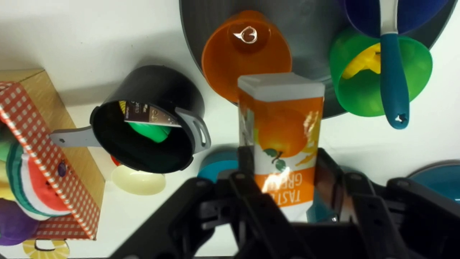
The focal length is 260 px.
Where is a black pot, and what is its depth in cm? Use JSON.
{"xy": [155, 86], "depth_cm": 28.1}
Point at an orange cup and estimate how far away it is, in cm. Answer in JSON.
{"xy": [246, 48], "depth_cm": 30.0}
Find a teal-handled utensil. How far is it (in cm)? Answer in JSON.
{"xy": [393, 83], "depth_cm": 19.2}
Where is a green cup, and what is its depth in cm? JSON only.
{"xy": [357, 89], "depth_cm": 27.8}
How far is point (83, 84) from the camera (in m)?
0.353
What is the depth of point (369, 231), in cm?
8.2
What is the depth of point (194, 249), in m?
0.110
